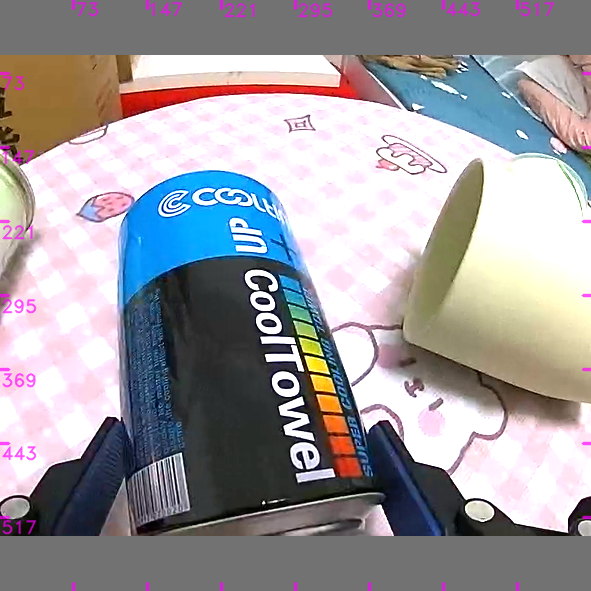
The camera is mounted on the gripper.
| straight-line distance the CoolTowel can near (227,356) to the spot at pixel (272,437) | 0.02 meters. |
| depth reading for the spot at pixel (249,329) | 0.10 meters. |
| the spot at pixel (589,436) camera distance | 0.16 meters. |
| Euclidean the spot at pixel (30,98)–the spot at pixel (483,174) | 0.88 meters. |
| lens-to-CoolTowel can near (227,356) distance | 0.09 meters. |
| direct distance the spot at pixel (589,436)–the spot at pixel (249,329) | 0.18 meters. |
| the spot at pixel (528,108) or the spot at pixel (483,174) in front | The spot at pixel (483,174). |
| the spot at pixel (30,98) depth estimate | 0.66 meters. |
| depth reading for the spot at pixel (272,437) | 0.08 meters. |
